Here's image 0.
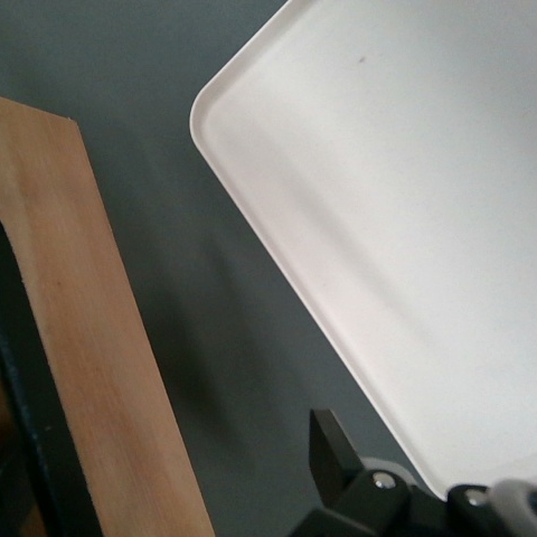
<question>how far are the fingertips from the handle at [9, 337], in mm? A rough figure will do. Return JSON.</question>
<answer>{"result_mm": 70}</answer>
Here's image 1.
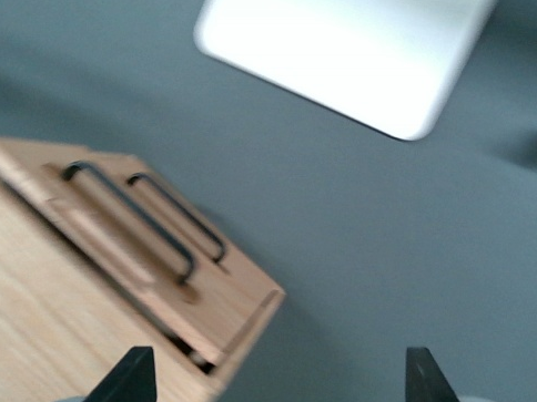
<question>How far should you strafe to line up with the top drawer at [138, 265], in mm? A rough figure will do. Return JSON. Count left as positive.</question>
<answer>{"left_mm": 135}</answer>
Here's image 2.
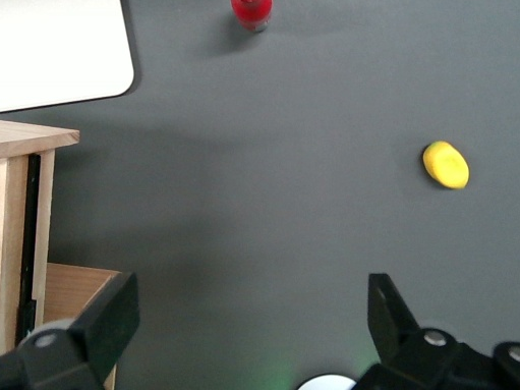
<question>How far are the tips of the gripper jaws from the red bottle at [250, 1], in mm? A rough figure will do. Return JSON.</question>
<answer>{"result_mm": 357}</answer>
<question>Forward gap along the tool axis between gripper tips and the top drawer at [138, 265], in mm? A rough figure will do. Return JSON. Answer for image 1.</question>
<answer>{"result_mm": 216}</answer>
